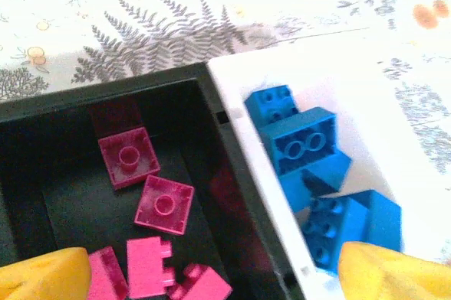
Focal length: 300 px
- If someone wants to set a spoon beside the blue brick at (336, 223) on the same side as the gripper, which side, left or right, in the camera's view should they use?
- Left.
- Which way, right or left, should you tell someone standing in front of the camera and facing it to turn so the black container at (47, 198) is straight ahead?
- Right.
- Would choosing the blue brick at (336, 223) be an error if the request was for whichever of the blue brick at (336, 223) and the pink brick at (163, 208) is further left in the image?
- Yes.
